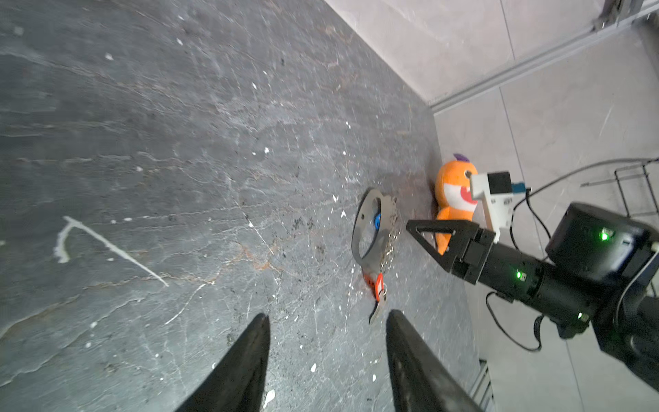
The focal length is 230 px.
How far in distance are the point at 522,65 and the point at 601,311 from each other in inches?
25.14

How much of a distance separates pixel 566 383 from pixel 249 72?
878 millimetres

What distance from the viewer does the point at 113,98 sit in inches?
6.47

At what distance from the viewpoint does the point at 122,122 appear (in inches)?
6.50

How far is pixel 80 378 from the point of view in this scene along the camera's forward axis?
129 millimetres

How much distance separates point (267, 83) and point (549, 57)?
75.0cm

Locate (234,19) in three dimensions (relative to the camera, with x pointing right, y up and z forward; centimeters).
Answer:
(-10.4, 18.1, 25.4)

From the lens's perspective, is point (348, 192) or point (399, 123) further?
point (399, 123)

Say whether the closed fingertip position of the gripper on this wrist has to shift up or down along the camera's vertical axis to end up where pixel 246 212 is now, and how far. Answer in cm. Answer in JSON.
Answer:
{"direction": "up", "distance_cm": 3.6}

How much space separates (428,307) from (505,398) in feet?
1.403

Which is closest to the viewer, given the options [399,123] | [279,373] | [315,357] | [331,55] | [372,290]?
[279,373]

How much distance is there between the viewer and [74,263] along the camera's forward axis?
0.445 feet

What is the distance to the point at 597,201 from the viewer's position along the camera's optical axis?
528 mm

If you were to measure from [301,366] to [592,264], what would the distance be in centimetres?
30.7

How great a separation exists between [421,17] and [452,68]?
0.696 feet

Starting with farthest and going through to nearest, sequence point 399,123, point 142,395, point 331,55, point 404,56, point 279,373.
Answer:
1. point 404,56
2. point 399,123
3. point 331,55
4. point 279,373
5. point 142,395

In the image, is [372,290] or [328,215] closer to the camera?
[328,215]

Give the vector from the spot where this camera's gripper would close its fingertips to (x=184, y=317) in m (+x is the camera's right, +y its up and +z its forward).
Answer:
(-0.105, -0.033, 0.075)

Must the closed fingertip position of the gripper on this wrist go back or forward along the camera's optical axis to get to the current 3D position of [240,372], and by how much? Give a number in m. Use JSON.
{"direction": "back", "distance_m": 0.027}

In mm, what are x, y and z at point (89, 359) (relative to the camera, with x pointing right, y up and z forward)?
(-138, -89, 133)

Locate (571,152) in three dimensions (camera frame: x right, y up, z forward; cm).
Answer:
(59.6, 9.8, 56.4)

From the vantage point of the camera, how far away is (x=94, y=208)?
146mm

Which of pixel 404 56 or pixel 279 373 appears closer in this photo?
pixel 279 373

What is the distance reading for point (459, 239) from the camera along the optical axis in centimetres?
28.6

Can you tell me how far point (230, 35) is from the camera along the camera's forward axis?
0.245m

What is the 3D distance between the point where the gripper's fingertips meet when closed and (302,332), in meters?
0.166

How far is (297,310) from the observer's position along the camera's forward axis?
238 millimetres
